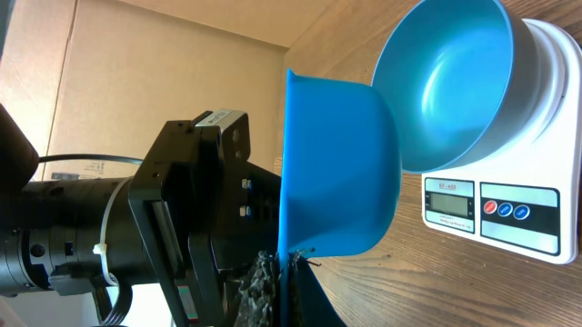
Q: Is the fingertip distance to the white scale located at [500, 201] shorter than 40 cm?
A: Yes
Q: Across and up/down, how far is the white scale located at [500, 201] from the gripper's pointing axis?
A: Right: 19.8 cm / down: 7.6 cm
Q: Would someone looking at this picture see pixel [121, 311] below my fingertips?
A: Yes
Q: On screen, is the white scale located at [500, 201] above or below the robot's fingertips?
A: Above
